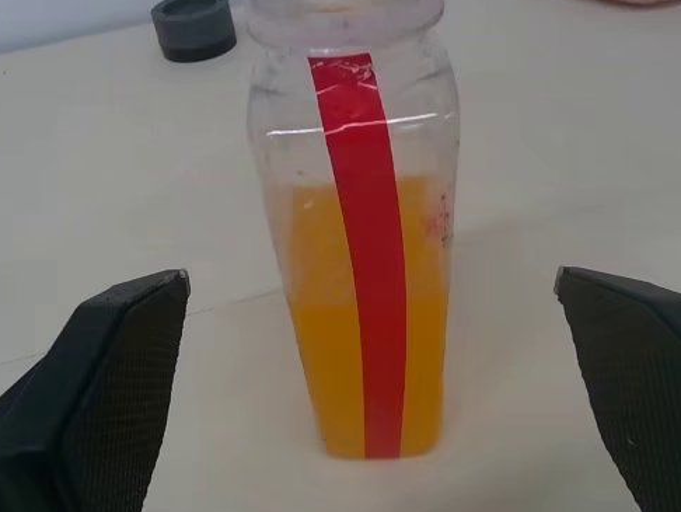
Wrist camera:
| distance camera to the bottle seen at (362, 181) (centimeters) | 11.3 |
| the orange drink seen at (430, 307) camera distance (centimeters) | 13.8 |
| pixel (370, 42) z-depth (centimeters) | 11.3 |
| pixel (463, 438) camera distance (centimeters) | 18.7 |
